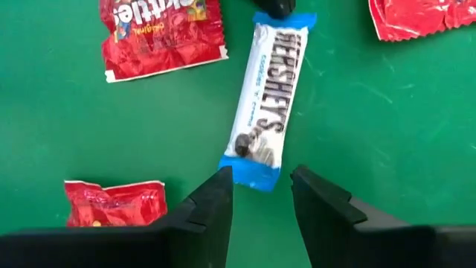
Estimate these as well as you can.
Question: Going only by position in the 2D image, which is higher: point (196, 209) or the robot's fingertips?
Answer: The robot's fingertips

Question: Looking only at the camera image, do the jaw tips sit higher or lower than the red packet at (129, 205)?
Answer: Higher

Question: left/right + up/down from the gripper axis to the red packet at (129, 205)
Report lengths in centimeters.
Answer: Left: 7.7cm, down: 3.3cm

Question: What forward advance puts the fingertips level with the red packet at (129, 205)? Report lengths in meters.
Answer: About 0.022m

